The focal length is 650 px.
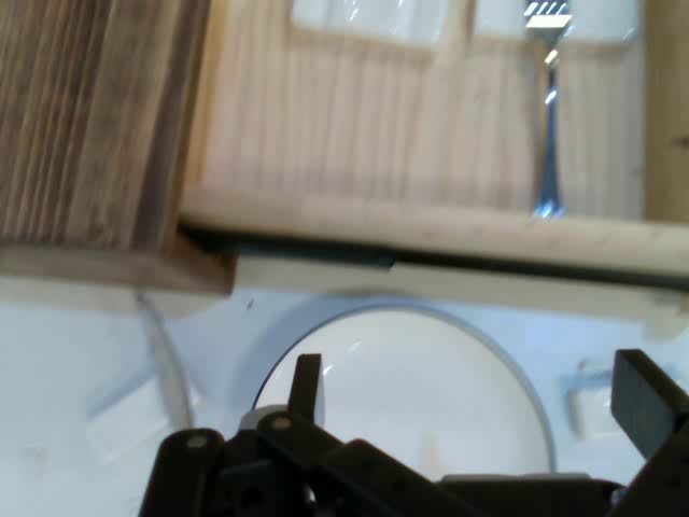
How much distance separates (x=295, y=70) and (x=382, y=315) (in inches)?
7.13

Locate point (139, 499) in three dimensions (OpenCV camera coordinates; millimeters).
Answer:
(-132, 155, 421)

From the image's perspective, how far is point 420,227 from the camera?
0.338m

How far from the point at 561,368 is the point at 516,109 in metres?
0.173

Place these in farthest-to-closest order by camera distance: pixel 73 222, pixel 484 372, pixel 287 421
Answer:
pixel 484 372
pixel 73 222
pixel 287 421

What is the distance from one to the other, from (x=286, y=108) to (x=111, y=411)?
236 mm

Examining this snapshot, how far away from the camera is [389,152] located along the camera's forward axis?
0.439 meters

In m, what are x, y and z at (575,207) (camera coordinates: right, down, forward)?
(0.147, -0.032, 0.419)

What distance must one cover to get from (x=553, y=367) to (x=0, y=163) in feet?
1.108

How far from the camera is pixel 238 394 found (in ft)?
1.414

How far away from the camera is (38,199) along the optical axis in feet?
1.055

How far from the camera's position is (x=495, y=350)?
0.413 metres

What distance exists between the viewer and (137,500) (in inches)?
16.57

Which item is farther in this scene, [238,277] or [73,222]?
[238,277]

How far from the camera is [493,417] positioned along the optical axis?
16.14 inches

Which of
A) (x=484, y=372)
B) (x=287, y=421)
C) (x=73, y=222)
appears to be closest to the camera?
(x=287, y=421)

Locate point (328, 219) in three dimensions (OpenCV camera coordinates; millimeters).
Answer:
(-8, -20, 332)

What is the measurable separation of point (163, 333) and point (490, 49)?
29.5 centimetres

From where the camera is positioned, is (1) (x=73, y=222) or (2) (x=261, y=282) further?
(2) (x=261, y=282)

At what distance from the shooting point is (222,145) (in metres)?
0.449

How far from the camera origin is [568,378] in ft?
1.357

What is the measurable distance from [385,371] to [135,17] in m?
0.255

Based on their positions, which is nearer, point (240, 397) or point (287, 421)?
point (287, 421)
